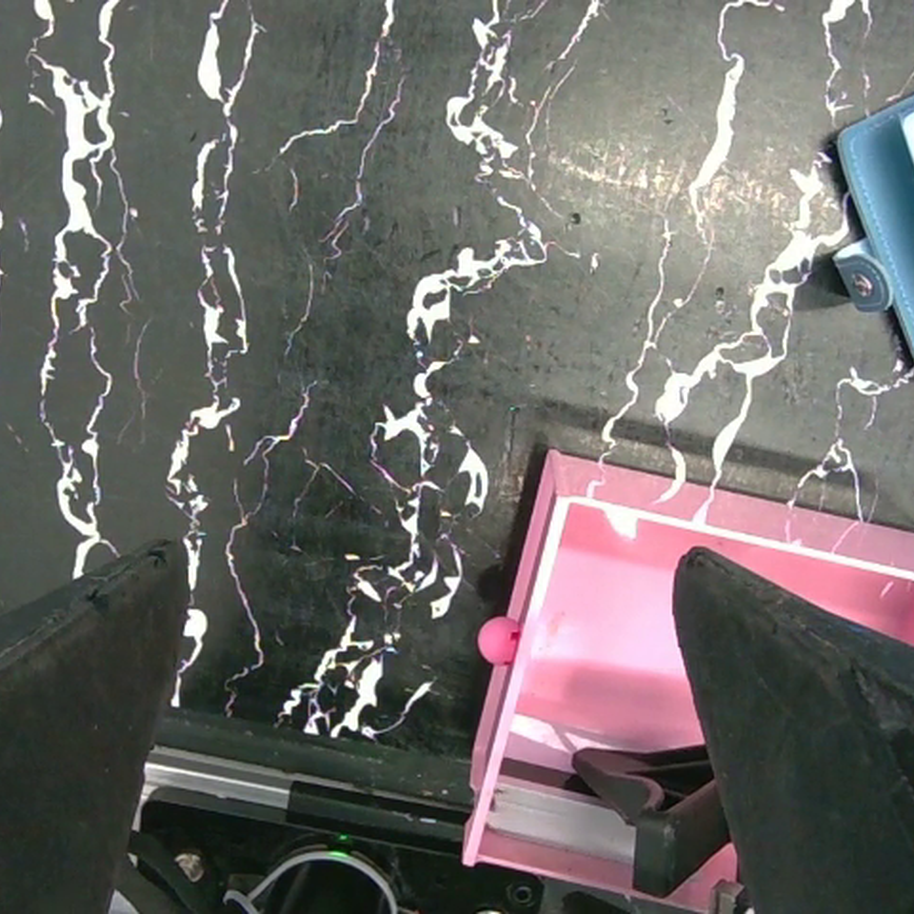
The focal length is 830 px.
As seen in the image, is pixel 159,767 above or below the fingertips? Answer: below
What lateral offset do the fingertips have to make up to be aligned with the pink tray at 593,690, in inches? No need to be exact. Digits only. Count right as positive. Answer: +3
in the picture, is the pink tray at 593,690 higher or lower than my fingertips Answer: lower
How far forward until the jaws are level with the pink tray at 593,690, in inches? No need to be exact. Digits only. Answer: 3
